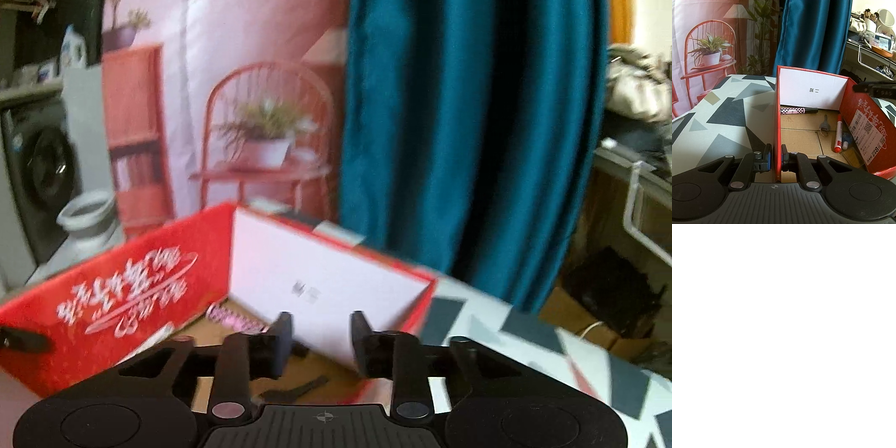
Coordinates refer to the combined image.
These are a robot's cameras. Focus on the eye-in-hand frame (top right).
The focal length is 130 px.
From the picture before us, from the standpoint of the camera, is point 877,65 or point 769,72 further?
point 769,72

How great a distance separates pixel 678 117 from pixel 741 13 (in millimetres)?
911

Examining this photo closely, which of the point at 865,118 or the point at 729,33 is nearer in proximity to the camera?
the point at 865,118

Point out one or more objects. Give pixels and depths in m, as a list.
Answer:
- red-capped white marker (838, 136): 0.303 m
- grey key (825, 124): 0.343 m
- table (717, 120): 0.312 m
- teal curtain (811, 34): 0.467 m
- pink checkered marker (792, 111): 0.359 m
- red cardboard box (863, 120): 0.271 m

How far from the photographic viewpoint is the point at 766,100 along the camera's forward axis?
1.383 ft

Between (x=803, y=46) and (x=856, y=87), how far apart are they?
0.35m

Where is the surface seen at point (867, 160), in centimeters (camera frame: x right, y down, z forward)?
(18.5, 10.3, 22.5)

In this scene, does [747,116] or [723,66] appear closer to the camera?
[747,116]

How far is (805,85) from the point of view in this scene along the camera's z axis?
0.36 m

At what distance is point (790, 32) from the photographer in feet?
1.54

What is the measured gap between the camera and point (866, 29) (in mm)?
636

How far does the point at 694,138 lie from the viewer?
0.25m

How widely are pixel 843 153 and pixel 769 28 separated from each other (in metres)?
1.23

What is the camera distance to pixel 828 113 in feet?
1.29

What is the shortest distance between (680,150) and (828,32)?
71.3cm

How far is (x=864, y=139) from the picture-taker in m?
0.25

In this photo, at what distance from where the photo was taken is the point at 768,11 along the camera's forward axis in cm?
93.6

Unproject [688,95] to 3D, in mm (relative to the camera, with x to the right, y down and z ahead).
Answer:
(-665, -120, 715)
